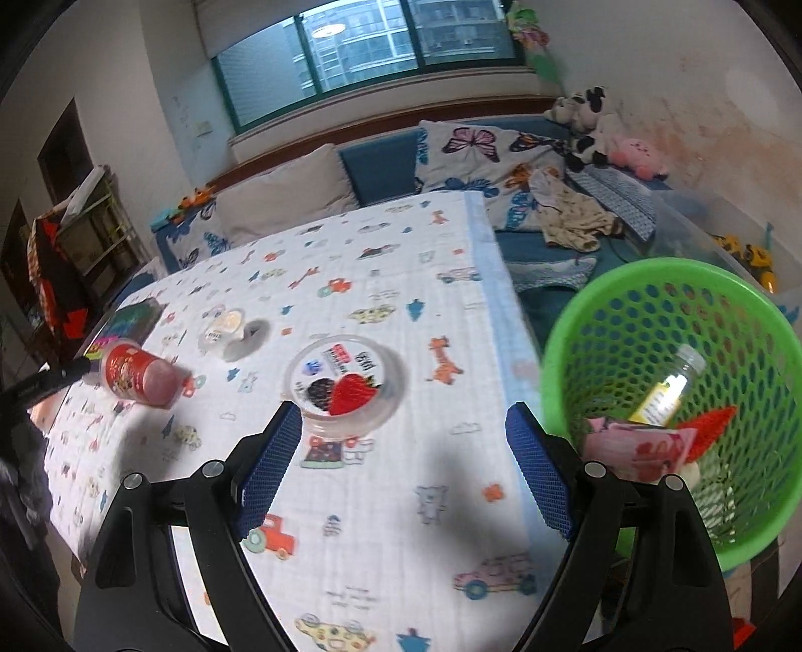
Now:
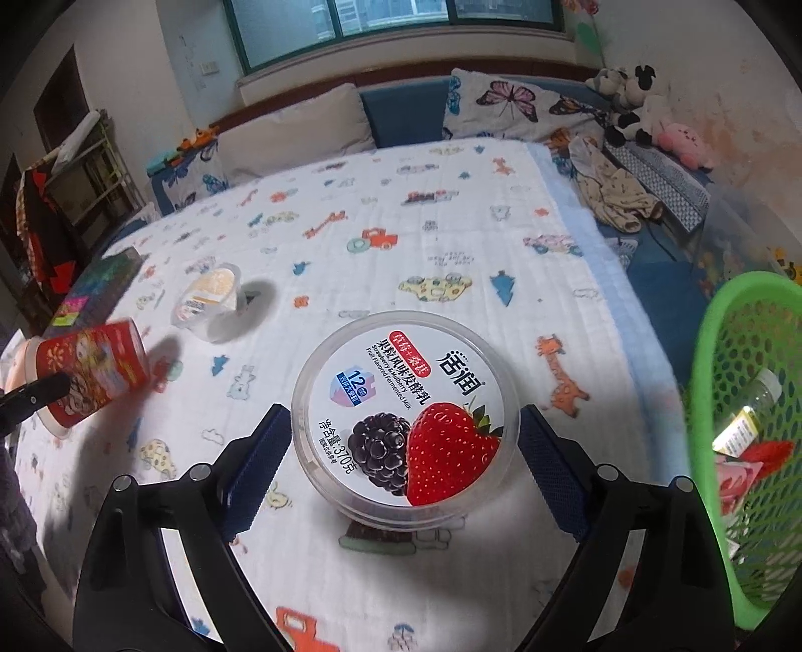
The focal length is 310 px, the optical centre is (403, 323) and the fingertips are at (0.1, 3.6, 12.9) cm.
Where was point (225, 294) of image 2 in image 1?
[235, 328]
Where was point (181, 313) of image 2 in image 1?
[206, 341]
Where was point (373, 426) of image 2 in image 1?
[318, 383]
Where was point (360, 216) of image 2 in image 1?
[328, 270]
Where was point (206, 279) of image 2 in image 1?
[221, 319]
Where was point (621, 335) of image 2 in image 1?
[494, 330]
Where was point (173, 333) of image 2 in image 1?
[198, 357]
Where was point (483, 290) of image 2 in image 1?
[401, 313]
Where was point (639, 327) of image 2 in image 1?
[513, 323]
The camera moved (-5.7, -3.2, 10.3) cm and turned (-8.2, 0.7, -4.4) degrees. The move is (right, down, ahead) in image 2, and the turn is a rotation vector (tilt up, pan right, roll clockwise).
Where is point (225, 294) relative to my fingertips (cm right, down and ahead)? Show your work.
In image 1: (235, 328)
Lens distortion: too large to triangulate
Depth by eye ≈ 20.3 cm
Right of the camera ≈ -13.3 cm
Down from the camera ≈ -2.2 cm
From the fingertips = (right, down, depth) − fingertips = (-13.3, -2.2, 20.3) − (0.1, 3.6, 12.9) = (-13.4, -5.8, 7.4) cm
Between the fingers? no
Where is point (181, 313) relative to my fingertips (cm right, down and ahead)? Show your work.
In image 1: (206, 341)
Lens distortion: too large to triangulate
Depth by eye ≈ 19.2 cm
Right of the camera ≈ -16.9 cm
Down from the camera ≈ -0.8 cm
From the fingertips = (right, down, depth) − fingertips = (-16.9, -0.8, 19.2) − (0.1, 3.6, 12.9) = (-17.0, -4.4, 6.3) cm
Between the fingers? no
